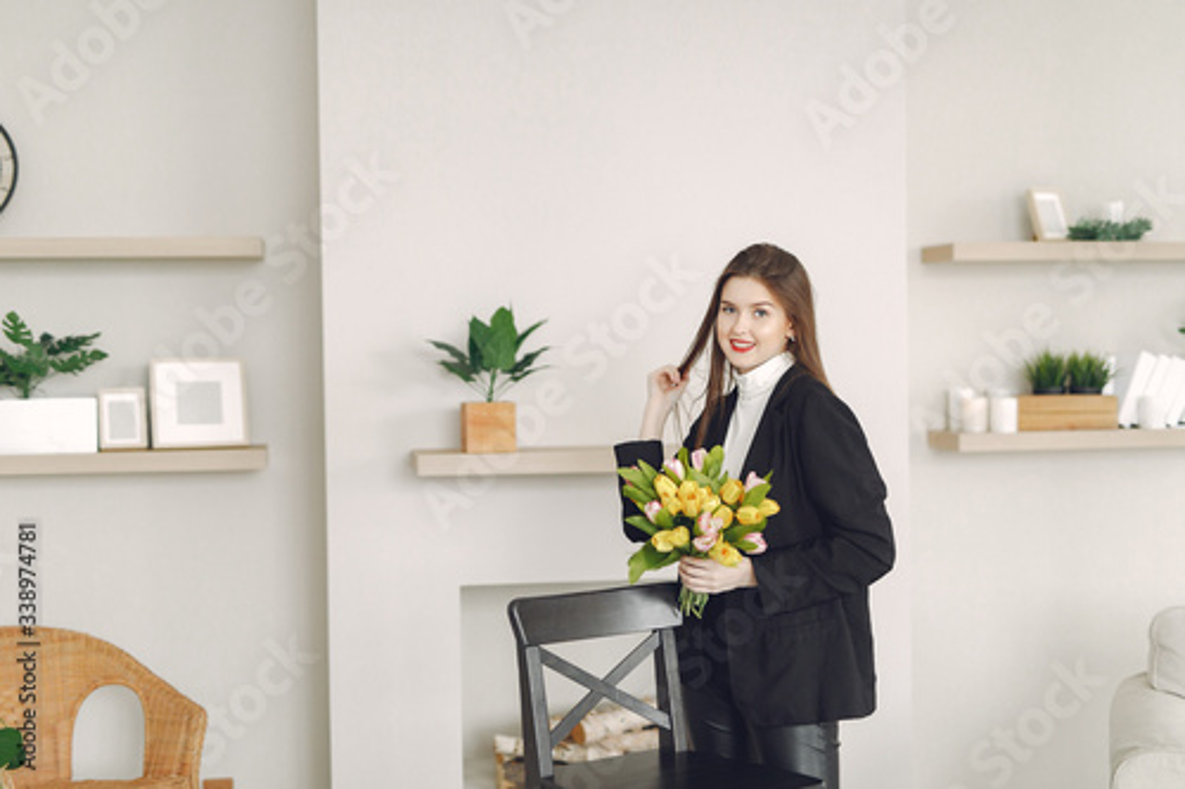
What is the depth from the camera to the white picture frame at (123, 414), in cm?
310.4
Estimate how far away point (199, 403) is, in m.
3.15
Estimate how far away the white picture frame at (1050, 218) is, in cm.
348.4
